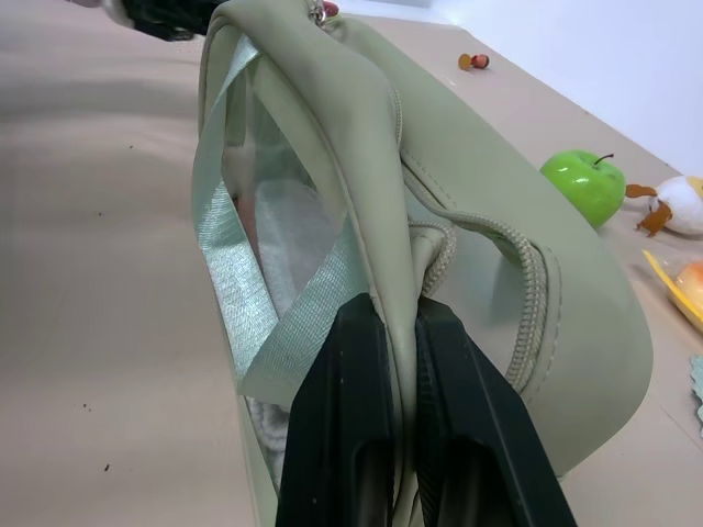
Prompt: Given 0.15m, is the point at column 573, row 214 nearer the camera than that? Write 1 for yes and 0 for no.
Response: 1

Prompt: How long would a straight line from the point at column 235, row 253 to the point at column 365, row 203 be?
Response: 0.124m

Prompt: Please verify whether the lens is less than 0.2m from the point at column 372, row 81. Write 1 for yes and 0 for no.
Response: 1

Prompt: I want to know how far the point at column 338, row 385 is from the camera.
Response: 0.064m

Prompt: In terms of depth, which comes first from the camera: the point at column 209, row 82 or the point at column 365, row 203?
Response: the point at column 365, row 203

Prompt: how far away is the point at column 381, row 163 from the camera in this shot
Response: 0.098m

Prompt: Depth of the point at column 235, row 253 from the viewer?
Response: 0.204m

Prompt: Estimate the distance that separates the point at column 372, row 81 and the point at column 338, row 385.
Response: 0.082m

